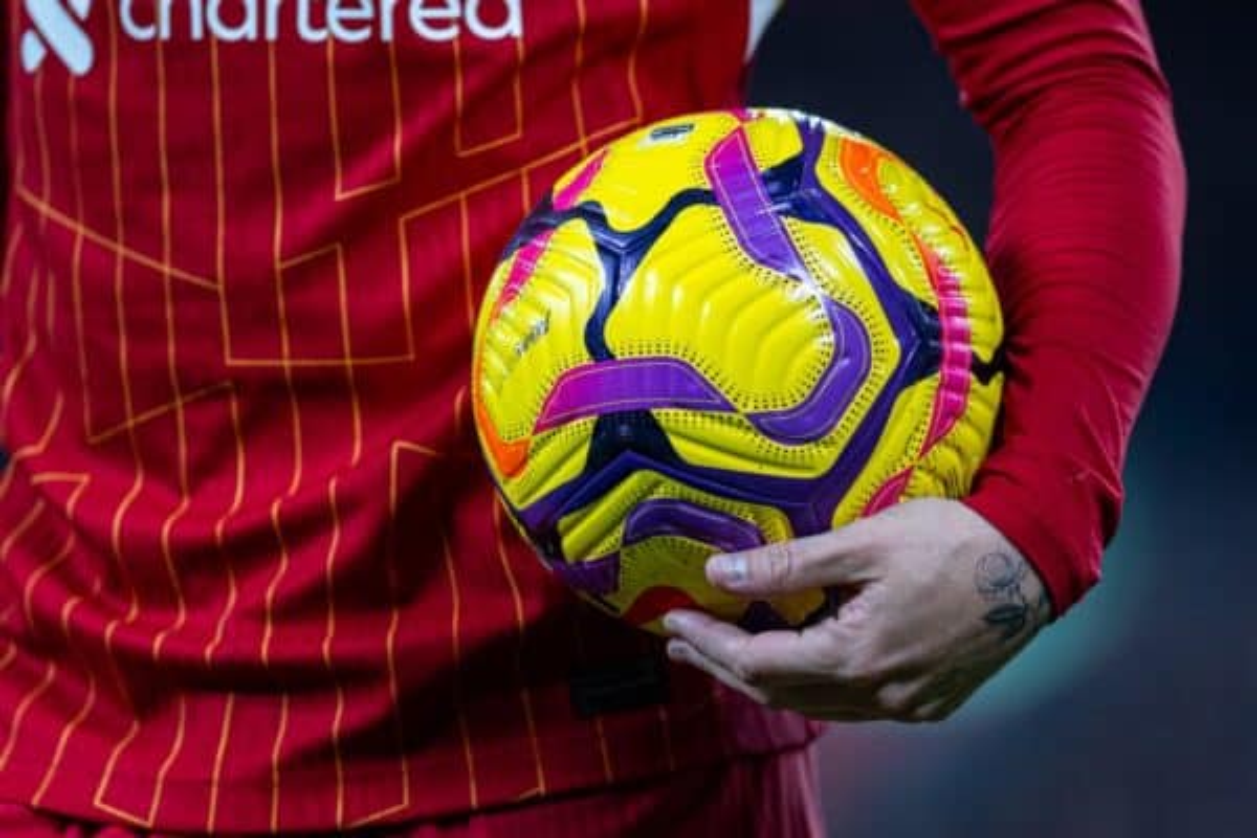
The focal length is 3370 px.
I'm wondering whether the soccer ball @ (728,357) is less wide than 0.3m. Reply YES or NO.
Answer: YES
